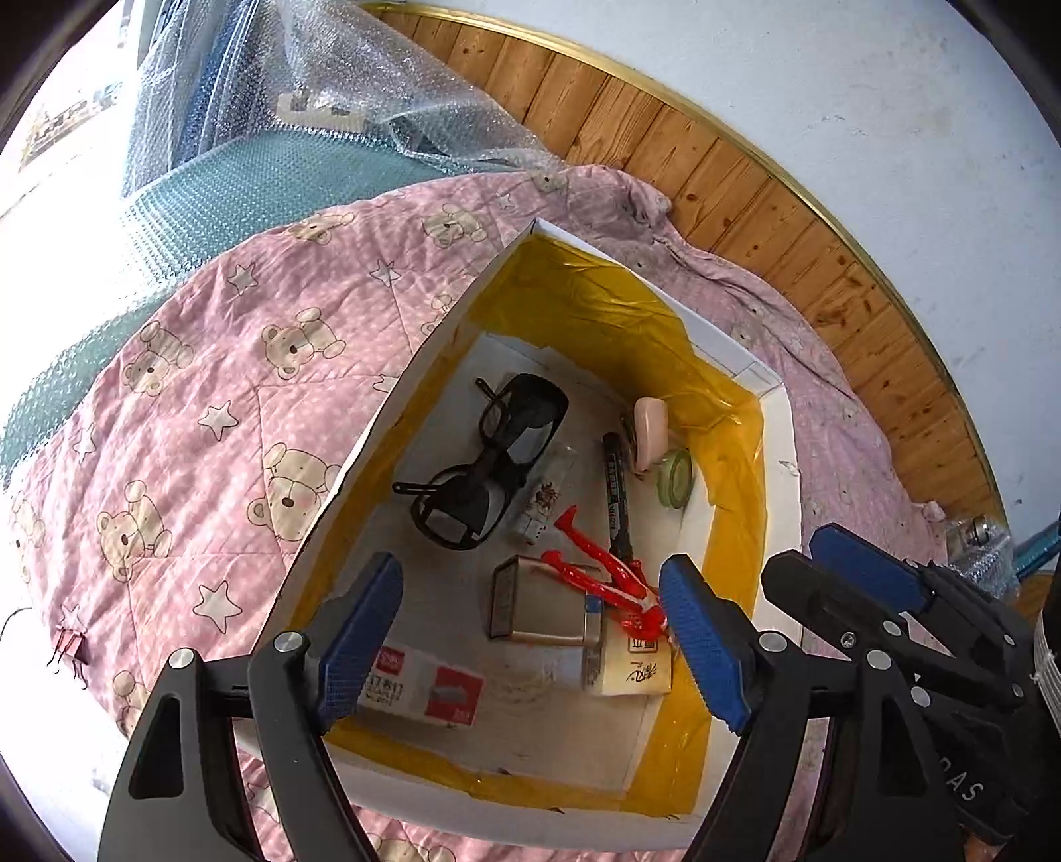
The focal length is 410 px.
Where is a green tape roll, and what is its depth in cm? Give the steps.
Pixel: (675, 479)
Opposite edges: (671, 508), (678, 449)
Size in pixels = sqrt((678 - 671)^2 + (508 - 449)^2) = 59 px
Physical size: about 4.6 cm
Distance from the camera = focal length * physical size / size in pixels = 410 * 4.6 / 59 = 32.0 cm
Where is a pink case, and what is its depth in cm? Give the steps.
Pixel: (648, 425)
Opposite edges: (650, 396), (652, 465)
Size in pixels = sqrt((652 - 650)^2 + (465 - 396)^2) = 69 px
Physical size: about 5.4 cm
Distance from the camera = focal length * physical size / size in pixels = 410 * 5.4 / 69 = 32.1 cm
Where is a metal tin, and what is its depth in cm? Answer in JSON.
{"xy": [540, 607], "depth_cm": 19.8}
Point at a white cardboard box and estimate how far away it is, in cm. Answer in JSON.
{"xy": [358, 459], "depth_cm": 13.0}
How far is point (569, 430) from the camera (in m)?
0.315
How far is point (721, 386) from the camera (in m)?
0.293
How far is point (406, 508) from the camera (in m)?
0.237
